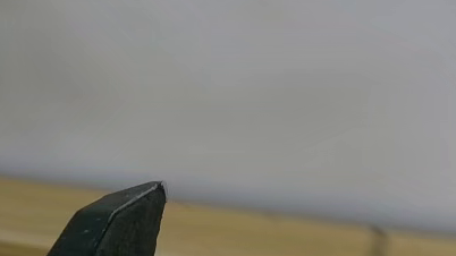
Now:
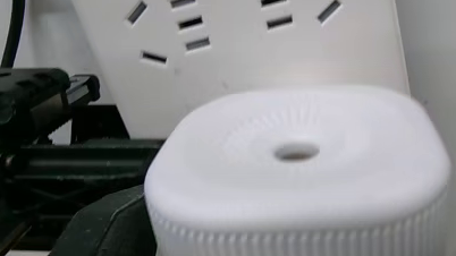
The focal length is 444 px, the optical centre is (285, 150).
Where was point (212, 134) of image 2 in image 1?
out of view
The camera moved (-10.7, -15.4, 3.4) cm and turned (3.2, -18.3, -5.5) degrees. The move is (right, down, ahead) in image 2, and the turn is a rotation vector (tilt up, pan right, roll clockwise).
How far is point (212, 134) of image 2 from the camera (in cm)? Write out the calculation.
Match in image 1: out of view, so can't triangulate
Depth ~ 9.9 cm
